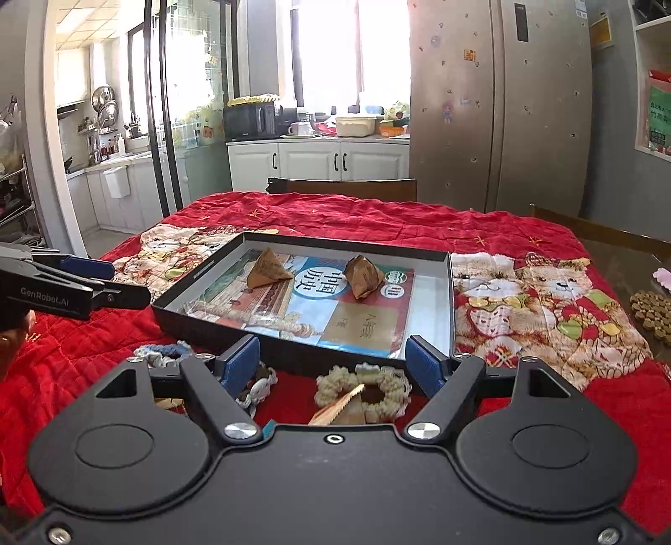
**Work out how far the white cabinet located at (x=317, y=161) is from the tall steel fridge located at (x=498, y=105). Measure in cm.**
The distance is about 117.9 centimeters.

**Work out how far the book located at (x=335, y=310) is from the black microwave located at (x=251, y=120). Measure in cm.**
The distance is about 205.1 centimeters.

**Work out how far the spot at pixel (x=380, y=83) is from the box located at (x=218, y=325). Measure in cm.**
The distance is about 223.8 centimeters.

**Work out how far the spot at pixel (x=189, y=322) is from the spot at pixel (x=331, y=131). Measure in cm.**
The distance is about 194.7 centimeters.

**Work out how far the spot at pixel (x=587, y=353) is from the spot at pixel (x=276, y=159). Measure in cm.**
The distance is about 208.4 centimeters.

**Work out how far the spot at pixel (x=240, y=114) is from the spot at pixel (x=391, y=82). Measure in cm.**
The distance is about 111.8 centimeters.

